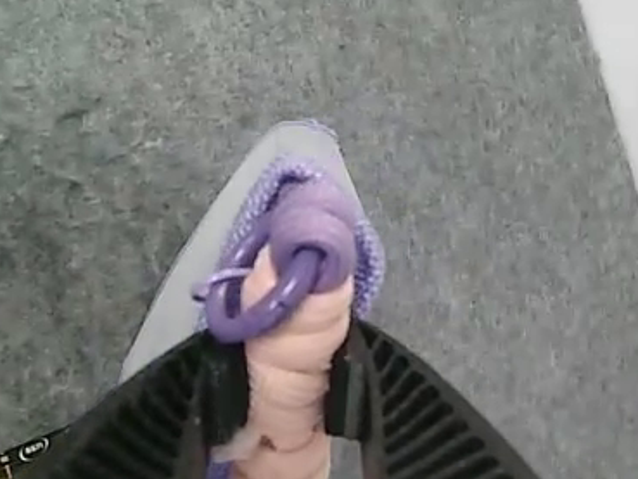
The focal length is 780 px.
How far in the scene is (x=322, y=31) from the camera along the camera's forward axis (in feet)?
1.308

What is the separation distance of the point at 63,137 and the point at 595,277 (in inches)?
12.16

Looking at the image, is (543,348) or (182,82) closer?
(182,82)

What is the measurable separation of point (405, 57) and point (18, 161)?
0.206m

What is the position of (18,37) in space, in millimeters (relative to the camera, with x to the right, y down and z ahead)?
(-126, -85, 332)

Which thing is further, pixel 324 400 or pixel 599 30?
pixel 599 30

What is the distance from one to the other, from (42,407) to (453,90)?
0.869 ft

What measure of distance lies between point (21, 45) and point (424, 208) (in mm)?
209

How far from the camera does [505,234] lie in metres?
0.435

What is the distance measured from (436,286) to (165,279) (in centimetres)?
14.5

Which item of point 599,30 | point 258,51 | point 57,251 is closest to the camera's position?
point 57,251

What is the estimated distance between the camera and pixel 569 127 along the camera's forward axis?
46.8 cm

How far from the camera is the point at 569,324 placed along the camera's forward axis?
1.468ft

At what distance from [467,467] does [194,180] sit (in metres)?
0.278

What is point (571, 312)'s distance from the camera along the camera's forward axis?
0.449 metres

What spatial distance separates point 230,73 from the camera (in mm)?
373

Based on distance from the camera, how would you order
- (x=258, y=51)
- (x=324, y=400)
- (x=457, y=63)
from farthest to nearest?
(x=457, y=63), (x=258, y=51), (x=324, y=400)

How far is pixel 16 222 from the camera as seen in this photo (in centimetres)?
32.2

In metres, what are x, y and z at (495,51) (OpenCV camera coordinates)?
(0.103, -0.110, 0.450)

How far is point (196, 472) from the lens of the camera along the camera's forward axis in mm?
105

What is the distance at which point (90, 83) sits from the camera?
0.342 meters

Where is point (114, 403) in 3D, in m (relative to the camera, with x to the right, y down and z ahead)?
(-0.028, 0.022, 0.109)
